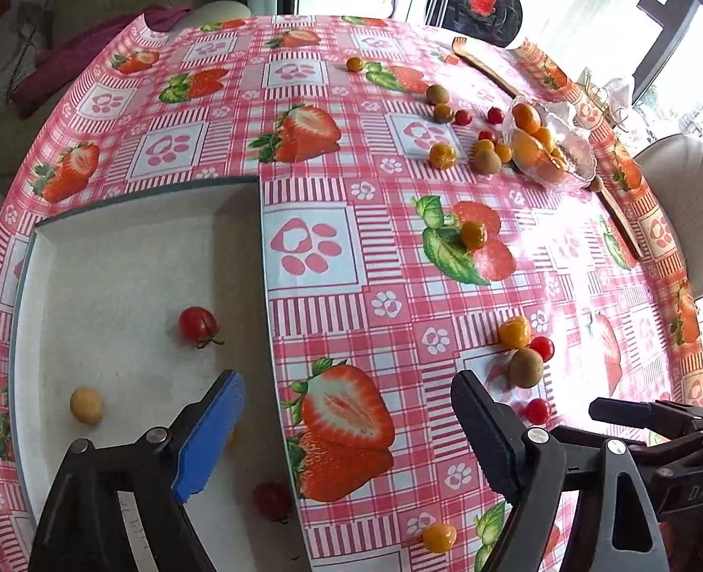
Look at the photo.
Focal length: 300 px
please estimate depth for the point at <450, 435>
Options: 17 centimeters | 9 centimeters
=> 17 centimeters
Estimate the camera's range to the point at <305, 136>.
Options: 10 centimeters | 7 centimeters | 16 centimeters | 24 centimeters
=> 24 centimeters
Distance of the point at <296, 423> from the lens?
Options: 33 centimeters | 23 centimeters | 16 centimeters
=> 16 centimeters
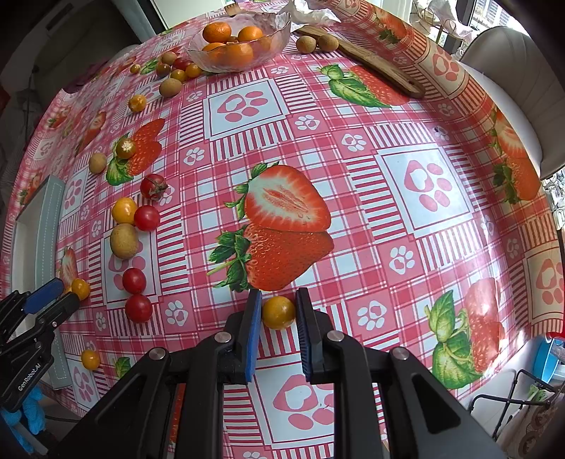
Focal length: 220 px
please estimate depth for the point at <371, 224>
Options: 6 centimeters | 3 centimeters | 13 centimeters | 27 centimeters
=> 13 centimeters
Estimate the camera's range to the point at <269, 380>.
Options: 23 centimeters | 16 centimeters | 12 centimeters | 8 centimeters
=> 12 centimeters
Distance of the point at <160, 196> from the lens?
Options: 15 centimeters | 7 centimeters | 30 centimeters | 4 centimeters
=> 15 centimeters
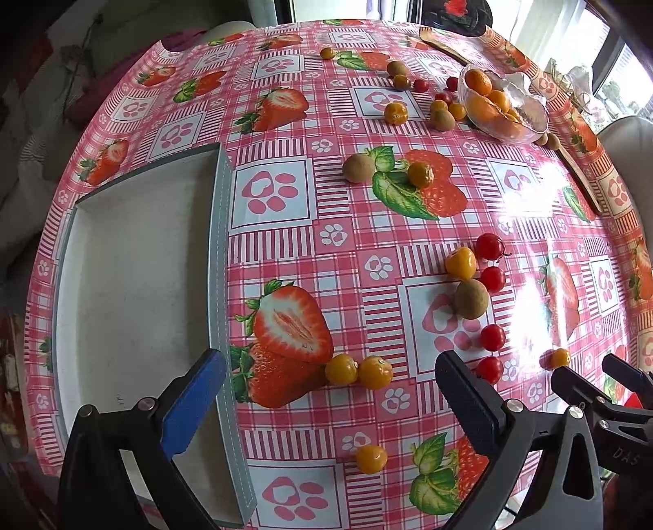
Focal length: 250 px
please estimate depth for the point at <338, 399>
Options: 15 centimeters | 27 centimeters
=> 15 centimeters
Estimate the camera's range to the point at <336, 431>.
Options: 54 centimeters | 103 centimeters | 15 centimeters | 28 centimeters
=> 15 centimeters
Distance of the point at <232, 408> from the lens?
Options: 31 centimeters | 14 centimeters | 67 centimeters
=> 14 centimeters
